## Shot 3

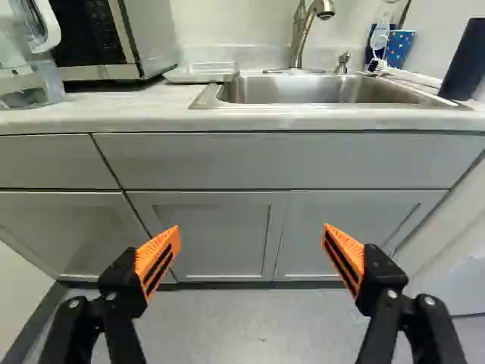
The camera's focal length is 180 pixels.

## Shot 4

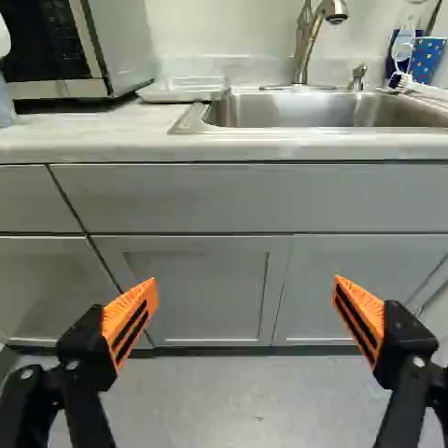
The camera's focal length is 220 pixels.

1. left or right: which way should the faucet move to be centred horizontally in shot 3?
Left.
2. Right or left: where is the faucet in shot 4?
Right.
